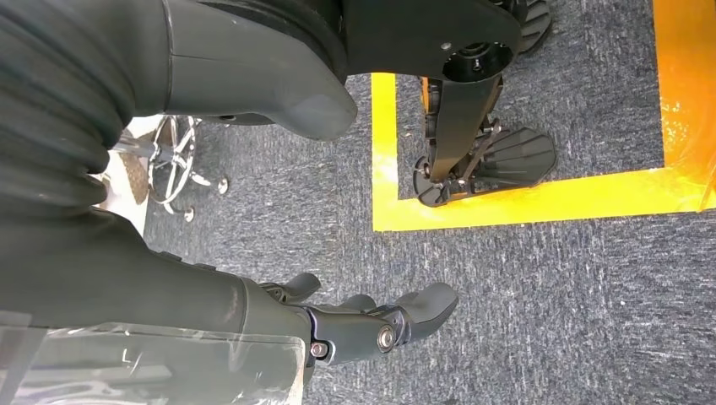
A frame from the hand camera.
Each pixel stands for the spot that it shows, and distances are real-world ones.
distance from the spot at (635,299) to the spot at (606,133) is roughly 0.22 m
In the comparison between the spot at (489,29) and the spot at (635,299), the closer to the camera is the spot at (489,29).
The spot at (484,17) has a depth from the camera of 0.21 m.
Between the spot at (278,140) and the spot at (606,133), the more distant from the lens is the spot at (278,140).
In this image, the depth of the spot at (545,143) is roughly 0.52 m.
